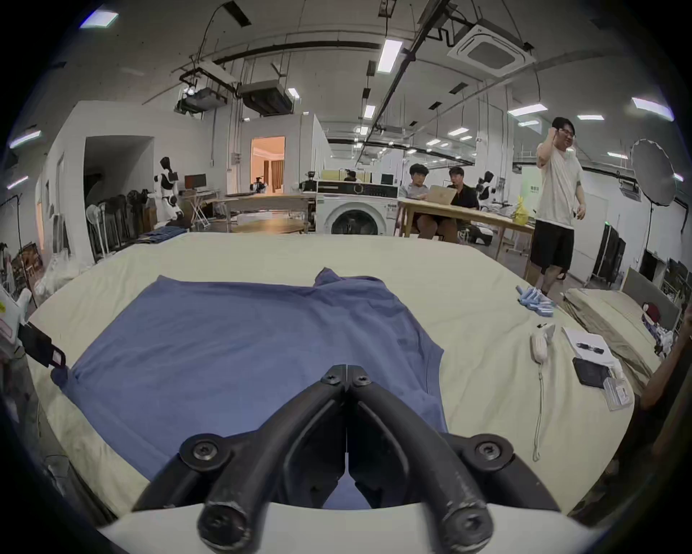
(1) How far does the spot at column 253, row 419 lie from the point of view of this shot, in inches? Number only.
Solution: 7
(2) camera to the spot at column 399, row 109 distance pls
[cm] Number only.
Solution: 664
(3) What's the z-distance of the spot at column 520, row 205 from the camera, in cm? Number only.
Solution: 142
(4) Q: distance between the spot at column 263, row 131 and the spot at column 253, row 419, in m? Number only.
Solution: 7.00
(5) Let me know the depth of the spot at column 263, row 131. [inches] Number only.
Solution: 192
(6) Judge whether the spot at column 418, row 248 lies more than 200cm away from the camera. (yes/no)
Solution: no
